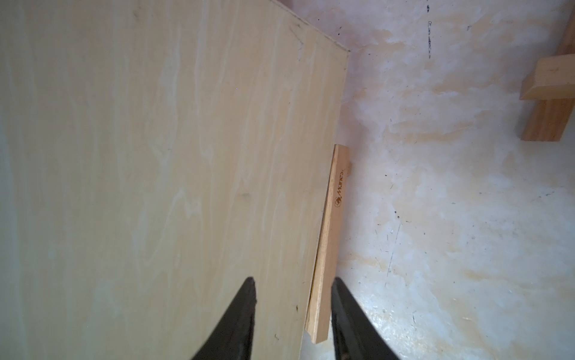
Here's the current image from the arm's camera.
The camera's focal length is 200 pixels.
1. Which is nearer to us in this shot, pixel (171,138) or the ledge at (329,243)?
Pixel (171,138).
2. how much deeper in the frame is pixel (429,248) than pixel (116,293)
Approximately 0.067 m.
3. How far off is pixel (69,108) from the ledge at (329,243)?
Approximately 0.229 m.
